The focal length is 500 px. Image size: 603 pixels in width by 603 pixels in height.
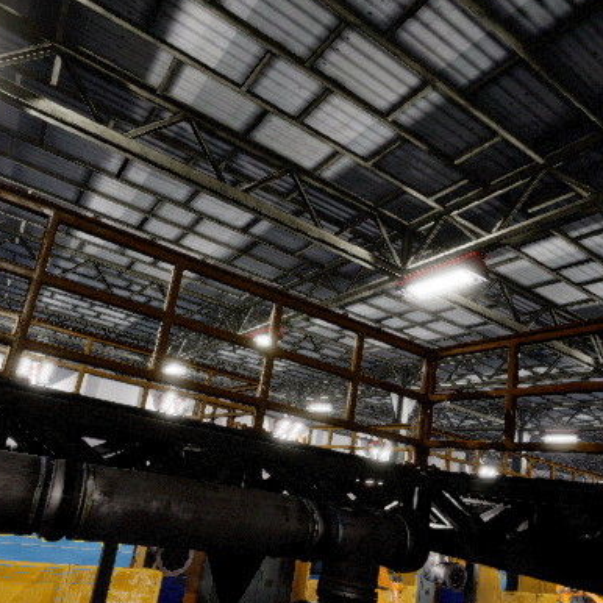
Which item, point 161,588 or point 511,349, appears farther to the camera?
point 161,588

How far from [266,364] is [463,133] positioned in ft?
17.2

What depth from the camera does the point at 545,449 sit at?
4190mm

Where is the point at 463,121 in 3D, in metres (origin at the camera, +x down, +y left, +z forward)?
(-2.49, -2.28, 7.64)

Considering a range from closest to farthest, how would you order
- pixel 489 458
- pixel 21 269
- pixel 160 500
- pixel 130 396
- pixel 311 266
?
1. pixel 160 500
2. pixel 21 269
3. pixel 311 266
4. pixel 130 396
5. pixel 489 458

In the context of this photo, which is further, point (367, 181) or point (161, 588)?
point (161, 588)

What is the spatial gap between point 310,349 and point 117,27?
14400 millimetres

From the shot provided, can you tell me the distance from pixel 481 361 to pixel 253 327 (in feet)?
28.3

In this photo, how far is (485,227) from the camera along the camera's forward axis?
10080 millimetres

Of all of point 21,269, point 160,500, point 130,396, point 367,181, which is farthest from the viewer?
point 130,396

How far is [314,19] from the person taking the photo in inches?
255

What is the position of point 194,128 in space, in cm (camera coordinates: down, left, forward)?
(-261, 169, 813)

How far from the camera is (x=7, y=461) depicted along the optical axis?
9.24ft

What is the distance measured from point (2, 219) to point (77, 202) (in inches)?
123

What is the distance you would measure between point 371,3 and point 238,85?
7.15ft

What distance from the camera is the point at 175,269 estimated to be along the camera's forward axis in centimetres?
420

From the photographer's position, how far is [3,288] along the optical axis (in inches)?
728

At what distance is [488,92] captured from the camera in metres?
7.13

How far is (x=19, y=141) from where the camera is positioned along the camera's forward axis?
963 cm

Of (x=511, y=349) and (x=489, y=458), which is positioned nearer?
(x=511, y=349)

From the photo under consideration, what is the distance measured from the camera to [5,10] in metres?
6.91

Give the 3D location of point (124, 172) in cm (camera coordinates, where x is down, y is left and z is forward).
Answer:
(-245, 351, 1011)

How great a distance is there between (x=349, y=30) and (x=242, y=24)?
4.25 feet
